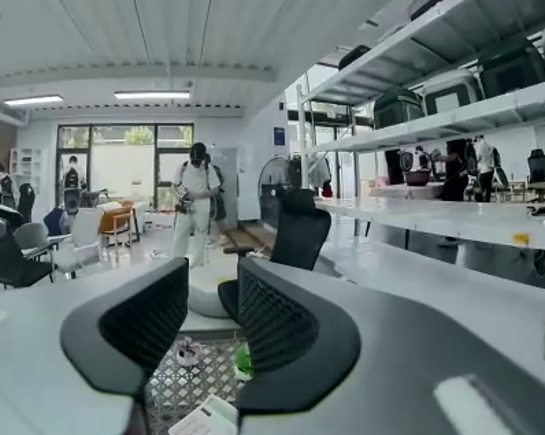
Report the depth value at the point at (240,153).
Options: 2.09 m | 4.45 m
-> 4.45 m
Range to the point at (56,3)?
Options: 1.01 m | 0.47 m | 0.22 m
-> 0.47 m
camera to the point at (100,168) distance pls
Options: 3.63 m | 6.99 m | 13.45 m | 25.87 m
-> 3.63 m
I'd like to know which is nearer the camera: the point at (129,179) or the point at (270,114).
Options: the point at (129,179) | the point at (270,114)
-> the point at (129,179)
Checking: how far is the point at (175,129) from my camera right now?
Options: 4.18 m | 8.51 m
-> 4.18 m
